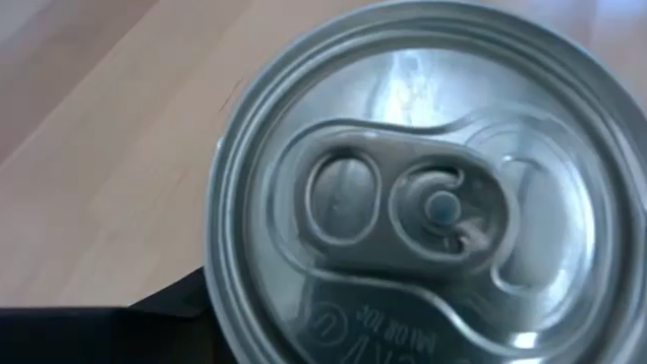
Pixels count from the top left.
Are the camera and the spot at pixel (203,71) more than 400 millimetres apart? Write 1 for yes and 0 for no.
0

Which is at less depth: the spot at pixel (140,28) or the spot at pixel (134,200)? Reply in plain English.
Between the spot at pixel (140,28) and the spot at pixel (134,200), the lens is nearest to the spot at pixel (134,200).

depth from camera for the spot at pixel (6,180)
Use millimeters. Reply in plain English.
The picture puts the spot at pixel (6,180) at a depth of 167 millimetres.

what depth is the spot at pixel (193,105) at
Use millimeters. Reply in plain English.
The distance between the lens and the spot at pixel (193,105) is 195 millimetres.

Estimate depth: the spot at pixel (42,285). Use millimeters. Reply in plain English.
The camera depth at the spot at pixel (42,285) is 155 millimetres.

